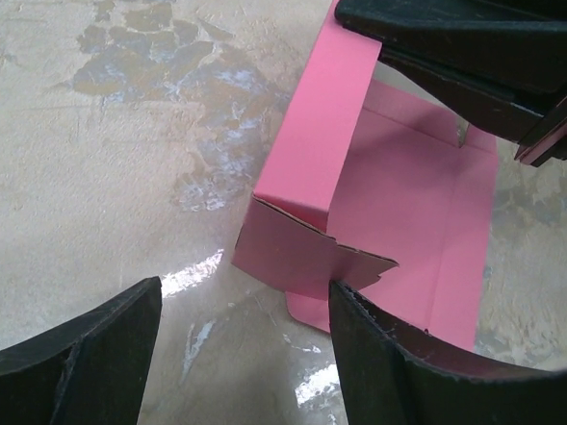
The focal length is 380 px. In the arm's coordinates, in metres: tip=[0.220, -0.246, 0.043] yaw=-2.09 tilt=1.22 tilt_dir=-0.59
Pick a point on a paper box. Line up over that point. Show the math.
Paper box: at (369, 194)
Where the gripper would land: (234, 305)
Gap right in the image ≈ 0.075 m
Gap up in the image ≈ 0.065 m
Image right, in the arm's axes = (cos(yaw), sin(yaw)) = (cos(-2.09), sin(-2.09)) = (-0.496, -0.868)
Image up, in the arm's axes = (-sin(yaw), cos(yaw)) = (0.868, -0.496)
Move = gap right × image right + gap up × image up = 0.075 × (-0.496, -0.868) + 0.065 × (0.868, -0.496) = (0.019, -0.097) m
Target = tip + move = (0.220, -0.246) + (0.019, -0.097) = (0.239, -0.343) m
Length of the move = √(0.019² + (-0.097)²) = 0.099 m
Lined up already (within 0.02 m)? 0.099 ≥ 0.02, so no
